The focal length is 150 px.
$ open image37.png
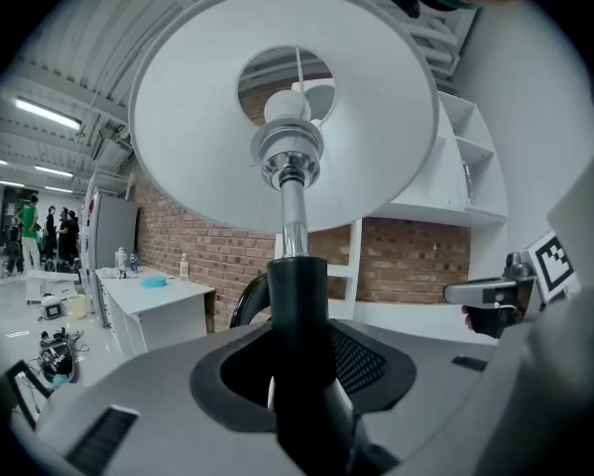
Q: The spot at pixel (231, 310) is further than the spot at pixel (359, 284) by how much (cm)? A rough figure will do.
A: 19
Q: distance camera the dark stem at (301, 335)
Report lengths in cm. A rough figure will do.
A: 8
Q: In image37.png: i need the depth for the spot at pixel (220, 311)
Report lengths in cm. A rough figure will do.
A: 94
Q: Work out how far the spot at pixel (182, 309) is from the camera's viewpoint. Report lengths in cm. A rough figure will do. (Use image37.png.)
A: 70
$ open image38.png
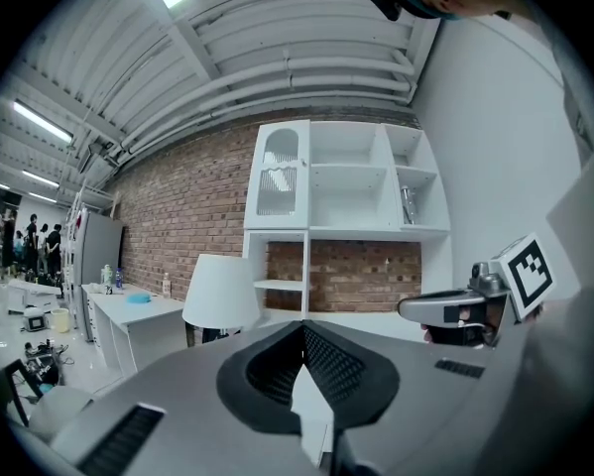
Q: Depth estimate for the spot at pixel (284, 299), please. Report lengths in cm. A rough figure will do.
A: 88
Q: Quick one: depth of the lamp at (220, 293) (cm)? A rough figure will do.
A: 31
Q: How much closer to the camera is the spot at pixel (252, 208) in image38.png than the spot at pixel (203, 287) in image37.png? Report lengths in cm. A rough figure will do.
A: 26
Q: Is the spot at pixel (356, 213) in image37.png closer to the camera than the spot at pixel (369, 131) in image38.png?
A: Yes.
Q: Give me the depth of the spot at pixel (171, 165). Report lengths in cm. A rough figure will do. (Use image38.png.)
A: 128
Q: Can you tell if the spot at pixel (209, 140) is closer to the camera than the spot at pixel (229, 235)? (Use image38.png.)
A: No.
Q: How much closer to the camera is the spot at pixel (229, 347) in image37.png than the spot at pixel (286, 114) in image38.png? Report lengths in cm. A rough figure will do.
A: 109
